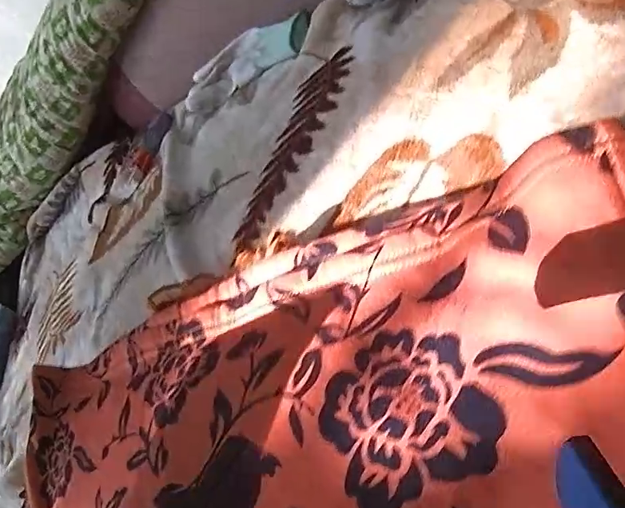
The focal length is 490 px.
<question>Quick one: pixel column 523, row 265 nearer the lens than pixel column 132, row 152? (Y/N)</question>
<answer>Y</answer>
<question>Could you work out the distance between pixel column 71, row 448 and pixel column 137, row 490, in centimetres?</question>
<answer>12.7</answer>
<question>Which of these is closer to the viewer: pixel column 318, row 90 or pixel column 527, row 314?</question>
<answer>pixel column 527, row 314</answer>
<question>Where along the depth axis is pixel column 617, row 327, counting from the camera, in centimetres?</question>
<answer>13.4</answer>
